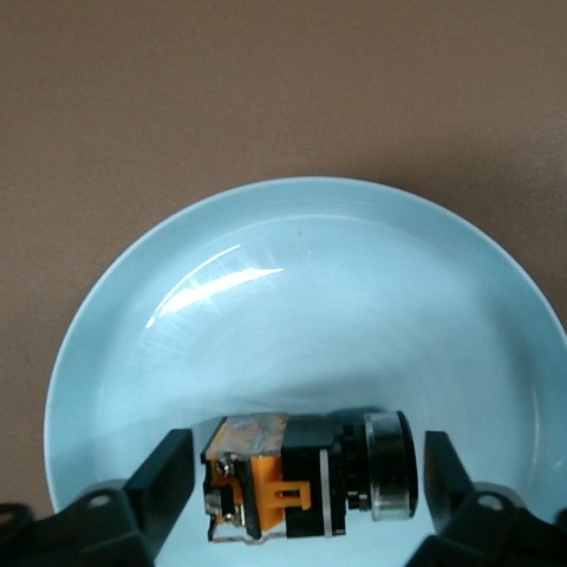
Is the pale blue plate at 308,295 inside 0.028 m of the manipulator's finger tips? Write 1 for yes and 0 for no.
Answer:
0
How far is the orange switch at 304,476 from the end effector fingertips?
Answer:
around 2.6 cm
